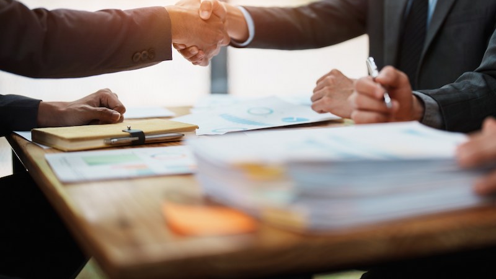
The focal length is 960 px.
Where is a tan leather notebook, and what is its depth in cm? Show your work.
Pixel: (111, 134)
Edges: (32, 139), (197, 127)
Span in the image = sqrt((197 - 32)**2 + (139 - 127)**2) = 165 px
True span ~ 20.6 cm
Distance = focal length * true span / span in the image = 960 * 20.6 / 165 = 119.9 cm
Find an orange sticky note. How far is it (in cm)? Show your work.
Pixel: (205, 220)
Edges: (164, 215), (256, 224)
Span in the image = sqrt((256 - 164)**2 + (224 - 215)**2) = 92 px
True span ~ 8.2 cm
Distance = focal length * true span / span in the image = 960 * 8.2 / 92 = 85.6 cm
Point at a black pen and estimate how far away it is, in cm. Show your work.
Pixel: (146, 139)
Edges: (103, 142), (182, 136)
Span in the image = sqrt((182 - 103)**2 + (142 - 136)**2) = 79 px
True span ~ 9.8 cm
Distance = focal length * true span / span in the image = 960 * 9.8 / 79 = 119.1 cm
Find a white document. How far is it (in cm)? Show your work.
Pixel: (333, 144)
Edges: (194, 149), (464, 139)
Span in the image = sqrt((464 - 194)**2 + (149 - 139)**2) = 270 px
True span ~ 25.5 cm
Distance = focal length * true span / span in the image = 960 * 25.5 / 270 = 90.7 cm
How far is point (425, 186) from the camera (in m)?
0.87
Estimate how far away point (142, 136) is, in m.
1.19
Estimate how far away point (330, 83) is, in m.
1.40
